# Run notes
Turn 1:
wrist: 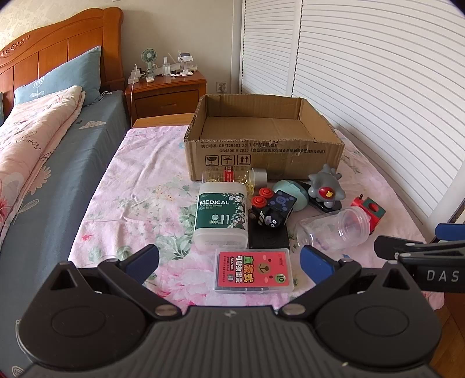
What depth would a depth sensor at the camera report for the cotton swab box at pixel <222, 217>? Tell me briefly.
Close to 24.9cm.

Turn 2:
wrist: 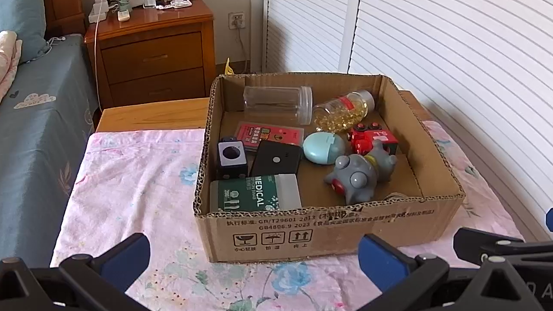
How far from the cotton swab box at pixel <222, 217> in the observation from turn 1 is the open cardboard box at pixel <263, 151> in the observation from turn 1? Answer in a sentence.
They're about 12.5cm apart.

